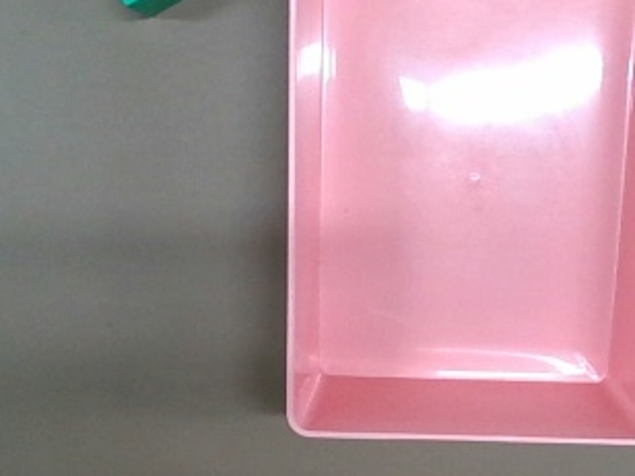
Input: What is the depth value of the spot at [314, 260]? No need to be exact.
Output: 576 millimetres
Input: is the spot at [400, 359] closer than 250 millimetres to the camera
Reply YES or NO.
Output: NO
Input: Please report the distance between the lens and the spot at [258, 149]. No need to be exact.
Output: 588 millimetres
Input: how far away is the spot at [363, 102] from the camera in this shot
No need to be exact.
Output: 576 millimetres
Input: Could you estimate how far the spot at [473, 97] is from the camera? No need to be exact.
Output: 568 millimetres
